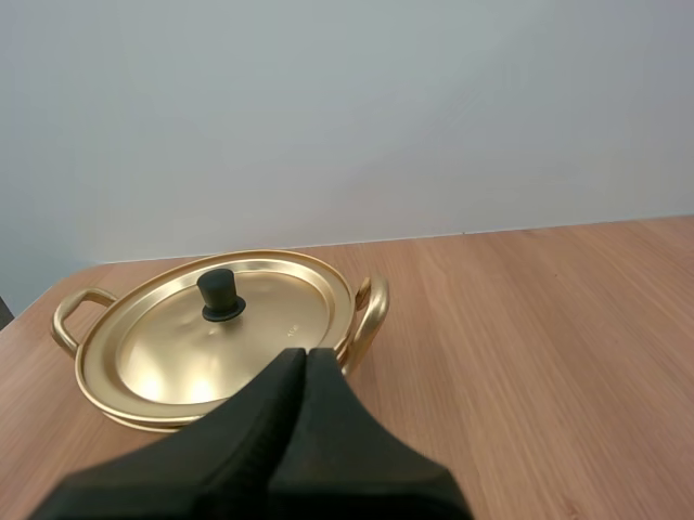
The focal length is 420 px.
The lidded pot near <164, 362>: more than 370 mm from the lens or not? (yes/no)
no
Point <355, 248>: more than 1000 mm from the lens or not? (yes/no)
no
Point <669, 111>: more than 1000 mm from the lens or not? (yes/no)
no
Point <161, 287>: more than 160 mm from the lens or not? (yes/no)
yes
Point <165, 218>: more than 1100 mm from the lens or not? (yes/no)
no
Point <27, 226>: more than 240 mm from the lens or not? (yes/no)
yes
